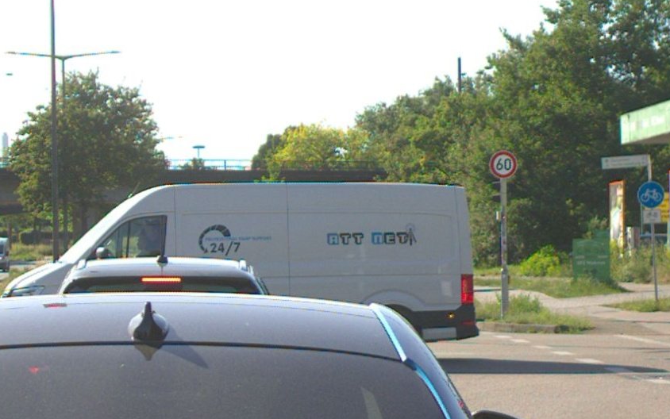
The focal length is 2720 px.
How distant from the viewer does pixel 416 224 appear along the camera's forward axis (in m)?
38.3

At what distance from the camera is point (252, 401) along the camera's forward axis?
5.14 m

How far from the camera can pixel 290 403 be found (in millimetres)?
5299

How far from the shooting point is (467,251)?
1511 inches

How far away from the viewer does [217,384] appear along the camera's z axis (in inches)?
189

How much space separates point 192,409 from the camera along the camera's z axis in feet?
16.3

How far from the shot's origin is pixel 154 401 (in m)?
5.02

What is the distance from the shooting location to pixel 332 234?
38098 mm
